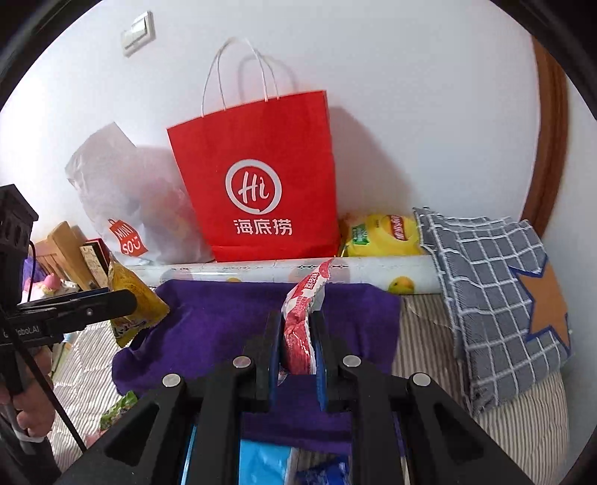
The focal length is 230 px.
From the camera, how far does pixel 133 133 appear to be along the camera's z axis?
13.82 inches

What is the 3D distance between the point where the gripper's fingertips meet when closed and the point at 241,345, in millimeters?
186

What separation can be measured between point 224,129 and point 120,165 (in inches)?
7.97

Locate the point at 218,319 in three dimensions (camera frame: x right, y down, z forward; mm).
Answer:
(-116, 91, 321)

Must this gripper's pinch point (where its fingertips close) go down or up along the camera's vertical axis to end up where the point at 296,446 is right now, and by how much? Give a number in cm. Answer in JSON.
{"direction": "down", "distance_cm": 12.9}

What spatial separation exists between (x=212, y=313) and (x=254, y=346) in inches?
10.58

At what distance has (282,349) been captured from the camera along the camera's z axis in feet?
0.326

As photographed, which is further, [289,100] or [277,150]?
[277,150]

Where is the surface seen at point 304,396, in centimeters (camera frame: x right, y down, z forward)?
(1.0, 15.0, 21.7)

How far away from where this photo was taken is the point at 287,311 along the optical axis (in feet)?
0.360

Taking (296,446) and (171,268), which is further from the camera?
(171,268)

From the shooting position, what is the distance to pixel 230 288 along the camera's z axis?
0.335 metres

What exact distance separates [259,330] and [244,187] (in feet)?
0.650

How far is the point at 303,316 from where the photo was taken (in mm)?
102

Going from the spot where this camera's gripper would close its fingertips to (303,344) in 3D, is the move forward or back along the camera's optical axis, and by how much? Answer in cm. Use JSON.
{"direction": "back", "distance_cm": 3.6}

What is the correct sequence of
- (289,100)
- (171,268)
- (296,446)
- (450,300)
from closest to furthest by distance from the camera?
(296,446) → (289,100) → (450,300) → (171,268)

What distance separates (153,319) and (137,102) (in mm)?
445

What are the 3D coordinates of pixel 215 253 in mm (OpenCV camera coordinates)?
(-148, -8, 405)

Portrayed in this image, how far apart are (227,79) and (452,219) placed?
0.447 metres

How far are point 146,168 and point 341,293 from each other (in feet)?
1.276

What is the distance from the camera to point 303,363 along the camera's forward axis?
9.4 centimetres

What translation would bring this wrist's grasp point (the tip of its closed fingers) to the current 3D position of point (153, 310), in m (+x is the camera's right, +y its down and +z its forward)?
(-0.125, 0.009, 0.039)

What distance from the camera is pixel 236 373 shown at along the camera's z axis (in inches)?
2.85

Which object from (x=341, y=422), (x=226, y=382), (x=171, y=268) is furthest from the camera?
(x=171, y=268)

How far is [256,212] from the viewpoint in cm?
33.0

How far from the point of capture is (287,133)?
0.241m

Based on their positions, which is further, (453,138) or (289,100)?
(453,138)
